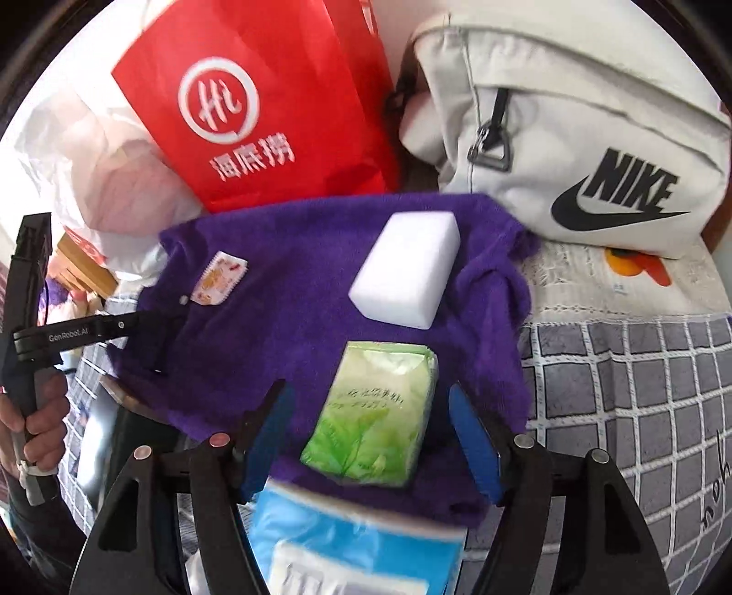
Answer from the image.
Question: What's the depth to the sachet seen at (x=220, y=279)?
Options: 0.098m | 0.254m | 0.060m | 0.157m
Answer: 0.254m

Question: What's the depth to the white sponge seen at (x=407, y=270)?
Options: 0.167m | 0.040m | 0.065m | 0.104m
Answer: 0.167m

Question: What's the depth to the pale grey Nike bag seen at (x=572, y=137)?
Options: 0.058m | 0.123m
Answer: 0.123m

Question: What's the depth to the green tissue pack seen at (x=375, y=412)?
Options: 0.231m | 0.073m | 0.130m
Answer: 0.130m

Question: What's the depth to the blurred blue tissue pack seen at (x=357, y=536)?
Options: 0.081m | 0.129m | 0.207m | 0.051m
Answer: 0.081m

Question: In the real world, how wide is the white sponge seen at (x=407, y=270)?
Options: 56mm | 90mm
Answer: 56mm

